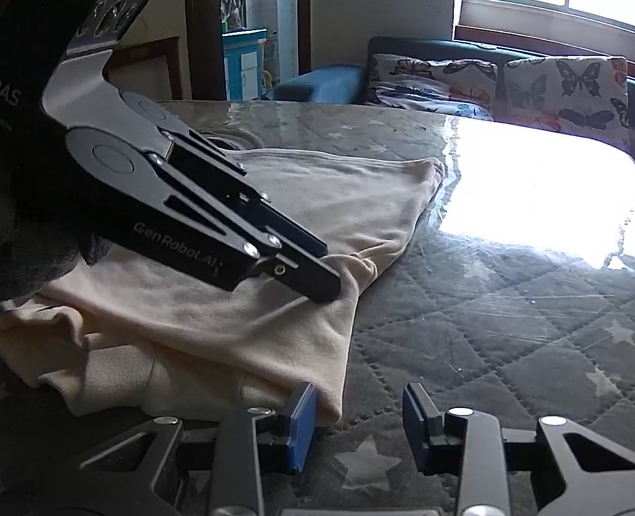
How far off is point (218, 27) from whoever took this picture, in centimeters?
255.4 centimeters.
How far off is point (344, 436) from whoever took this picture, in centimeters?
17.0 centimeters.
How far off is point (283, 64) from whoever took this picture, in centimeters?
439.9 centimeters.
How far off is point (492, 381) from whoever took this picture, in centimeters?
19.0 centimeters.
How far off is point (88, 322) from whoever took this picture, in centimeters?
21.5 centimeters.
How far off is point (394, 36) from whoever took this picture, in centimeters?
202.5 centimeters.
